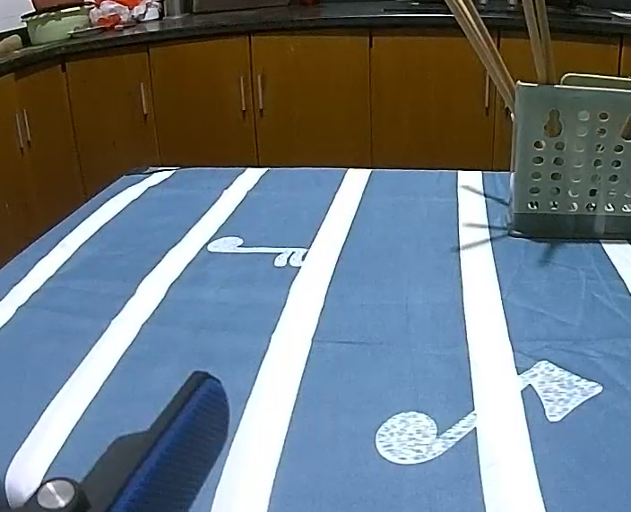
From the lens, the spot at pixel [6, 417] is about 30.7 centimetres away.
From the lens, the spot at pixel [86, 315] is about 41.0 centimetres away.
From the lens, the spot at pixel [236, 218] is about 55.4 centimetres away.
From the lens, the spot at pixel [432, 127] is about 160.6 centimetres away.
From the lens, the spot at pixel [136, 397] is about 32.4 centimetres away.
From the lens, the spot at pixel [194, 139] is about 179.9 centimetres away.
